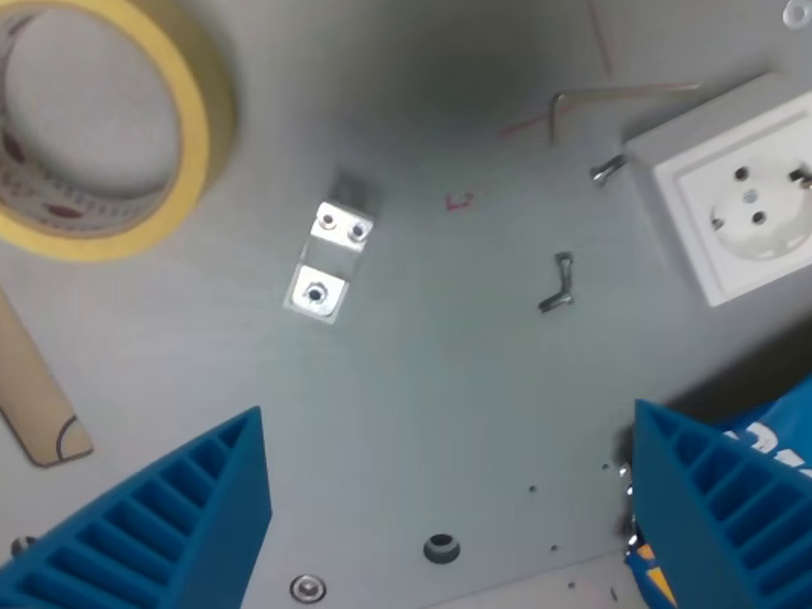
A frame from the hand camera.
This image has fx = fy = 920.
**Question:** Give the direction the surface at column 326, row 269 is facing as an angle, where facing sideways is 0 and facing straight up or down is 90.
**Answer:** 76°

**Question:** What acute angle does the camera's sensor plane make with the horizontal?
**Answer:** 21°

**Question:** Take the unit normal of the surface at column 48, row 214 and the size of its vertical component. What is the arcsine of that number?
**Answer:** 0°

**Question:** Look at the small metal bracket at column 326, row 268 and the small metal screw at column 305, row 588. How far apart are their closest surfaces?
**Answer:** 0.149 meters

